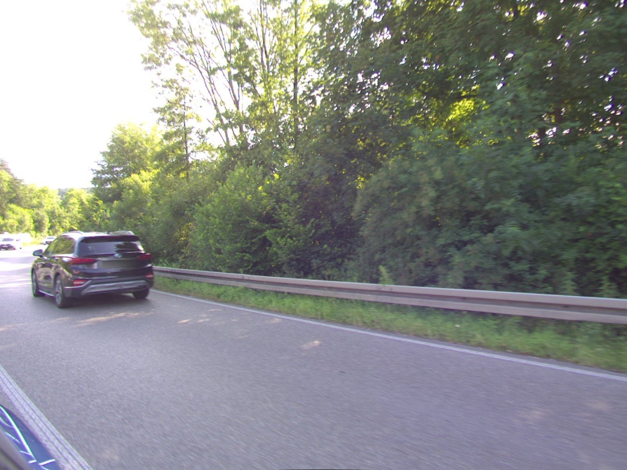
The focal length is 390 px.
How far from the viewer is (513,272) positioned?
6459mm

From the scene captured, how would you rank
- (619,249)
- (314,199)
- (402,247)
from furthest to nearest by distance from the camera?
(314,199) → (402,247) → (619,249)

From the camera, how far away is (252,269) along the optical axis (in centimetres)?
1170

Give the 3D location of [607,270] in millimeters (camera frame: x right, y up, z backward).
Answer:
(5050, -582, -6561)

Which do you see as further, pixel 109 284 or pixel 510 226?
pixel 109 284

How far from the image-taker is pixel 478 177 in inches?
294

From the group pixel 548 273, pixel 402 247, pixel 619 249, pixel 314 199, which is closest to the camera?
pixel 548 273

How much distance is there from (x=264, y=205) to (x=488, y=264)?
22.0 feet

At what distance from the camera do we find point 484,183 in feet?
22.1

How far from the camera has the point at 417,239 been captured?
8.32 m

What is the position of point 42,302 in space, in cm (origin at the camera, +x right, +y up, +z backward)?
(-659, -159, -974)

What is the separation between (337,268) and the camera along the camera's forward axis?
34.7 feet

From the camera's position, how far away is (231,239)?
39.4 ft

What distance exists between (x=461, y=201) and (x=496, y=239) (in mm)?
1088

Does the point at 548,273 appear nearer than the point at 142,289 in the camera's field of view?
Yes

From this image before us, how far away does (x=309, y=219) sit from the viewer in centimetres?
1191

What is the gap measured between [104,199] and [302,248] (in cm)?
3231

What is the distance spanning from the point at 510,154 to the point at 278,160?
9.08 m

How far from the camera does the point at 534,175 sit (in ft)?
22.7

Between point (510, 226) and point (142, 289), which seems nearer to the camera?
point (510, 226)

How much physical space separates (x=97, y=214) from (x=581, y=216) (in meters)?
31.8

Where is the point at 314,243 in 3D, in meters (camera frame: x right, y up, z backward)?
(0.03, -0.23, -11.40)

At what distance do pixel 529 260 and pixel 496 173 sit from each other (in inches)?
67.7
